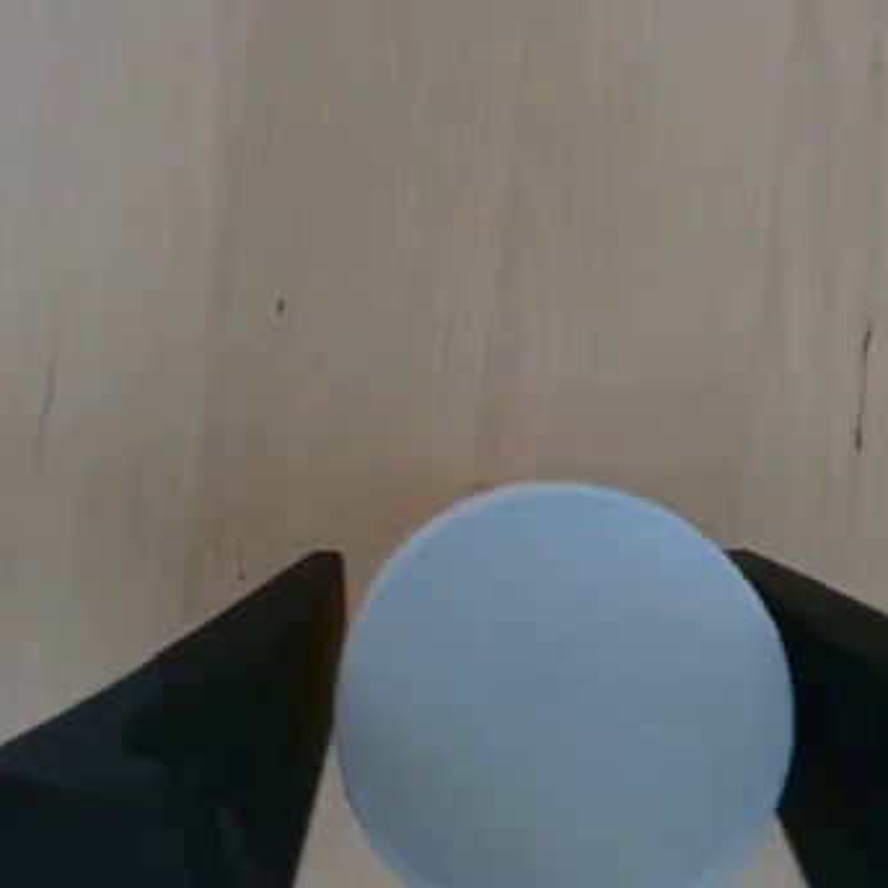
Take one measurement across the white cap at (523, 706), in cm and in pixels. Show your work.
Real span ≈ 4.1 cm
Edges: (338, 703), (791, 711)
Span in pixels = sqrt((791 - 338)^2 + (711 - 703)^2) = 453 px
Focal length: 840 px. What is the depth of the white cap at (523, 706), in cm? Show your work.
Distance = focal length * real span / span in pixels = 840 * 4.1 / 453 = 7.6 cm
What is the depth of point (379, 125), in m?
0.143
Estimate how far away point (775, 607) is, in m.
0.090
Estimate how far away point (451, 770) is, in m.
0.075
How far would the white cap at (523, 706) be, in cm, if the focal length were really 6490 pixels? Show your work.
Distance = focal length * real span / span in pixels = 6490 * 4.1 / 453 = 58.7 cm
